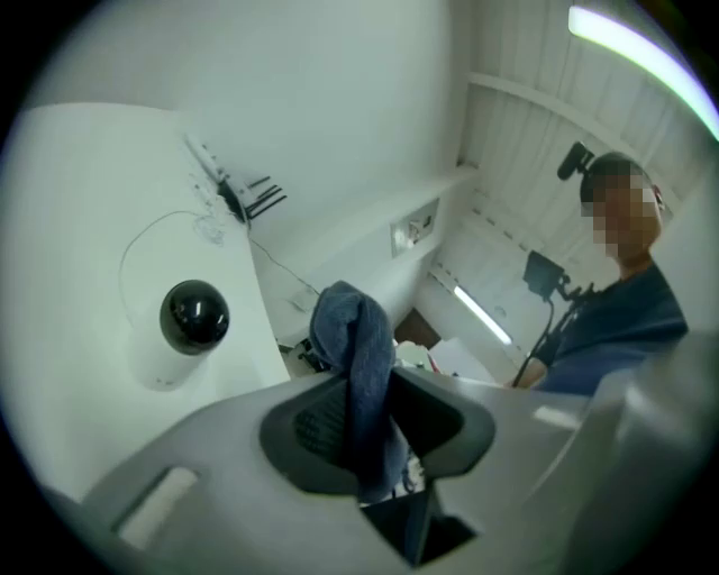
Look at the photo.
From where the camera sits, does the surface at <253, 315> lie nearer than the surface at <367, 403>? -> no
Between the surface at <367, 403> and the surface at <253, 315>, what's the distance? In cm, please. Digits only. -> 36.0
I want the one farther from the camera, the surface at <371, 371> or the surface at <297, 349>. -> surface at <297, 349>
As seen in the photo, which lies farther from the camera: the surface at <445, 262> or the surface at <220, 271>? -> surface at <445, 262>
Depth of the surface at <382, 276> from the viewer? In cm, please. Digits only. -> 177.5
